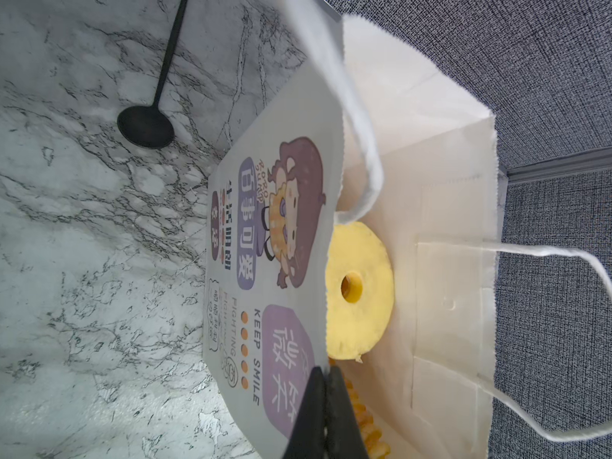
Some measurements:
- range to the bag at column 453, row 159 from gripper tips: 13.2cm
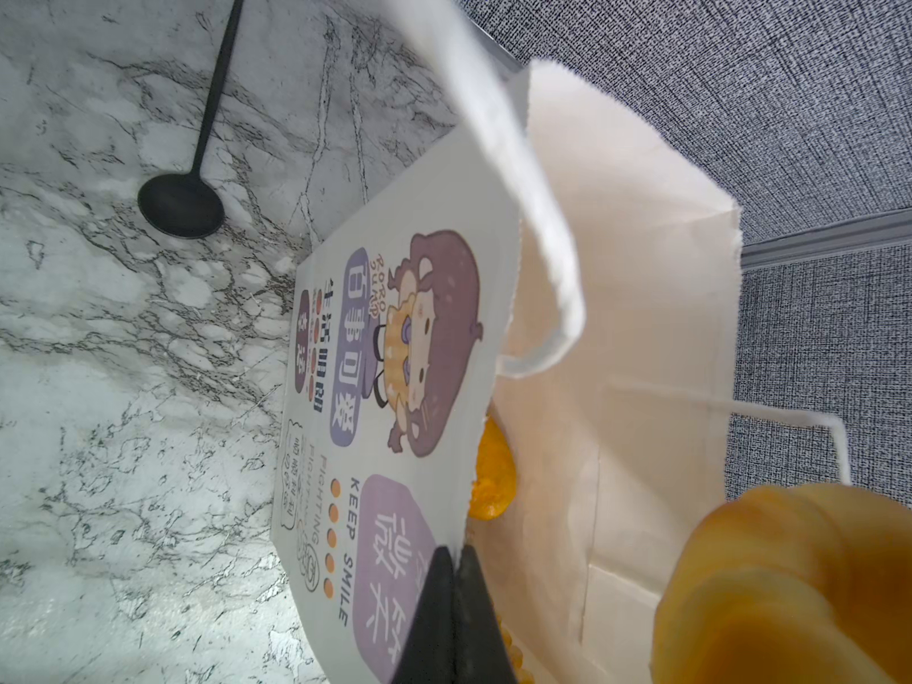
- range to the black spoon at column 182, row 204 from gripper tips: 29.1cm
